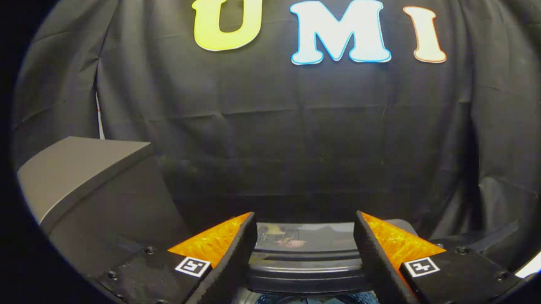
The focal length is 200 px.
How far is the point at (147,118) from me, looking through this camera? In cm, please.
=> 74.1
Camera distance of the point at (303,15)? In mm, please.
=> 567
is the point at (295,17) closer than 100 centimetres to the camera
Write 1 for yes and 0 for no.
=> 1
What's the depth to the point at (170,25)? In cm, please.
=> 61.6
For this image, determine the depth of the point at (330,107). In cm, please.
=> 67.1
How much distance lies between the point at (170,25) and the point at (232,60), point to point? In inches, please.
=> 14.5
